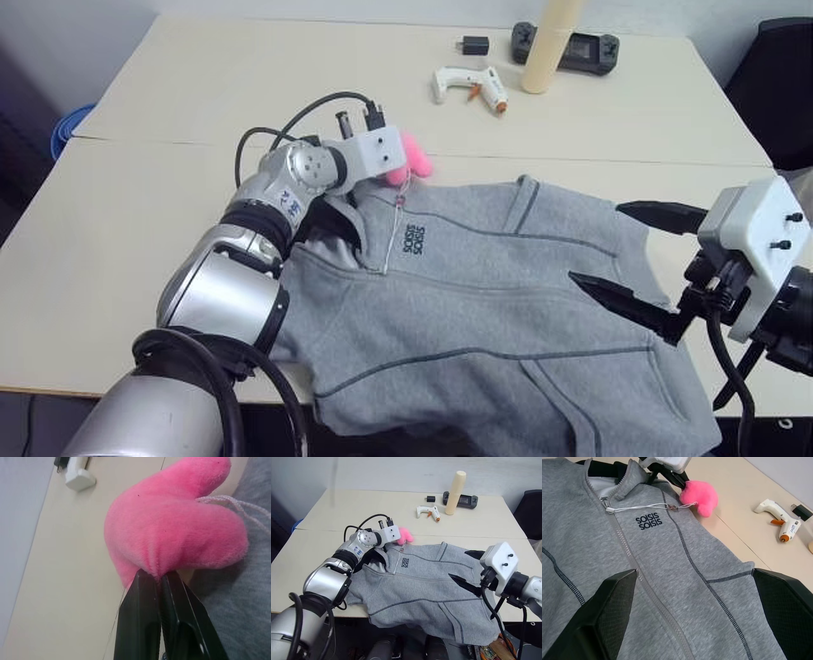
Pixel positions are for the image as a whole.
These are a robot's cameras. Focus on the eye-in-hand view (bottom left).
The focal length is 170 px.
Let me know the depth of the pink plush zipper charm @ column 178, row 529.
7.3 centimeters
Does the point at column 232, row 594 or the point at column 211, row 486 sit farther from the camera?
The point at column 211, row 486
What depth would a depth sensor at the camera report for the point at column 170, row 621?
6.4 centimeters
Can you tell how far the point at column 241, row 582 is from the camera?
8.1 centimeters
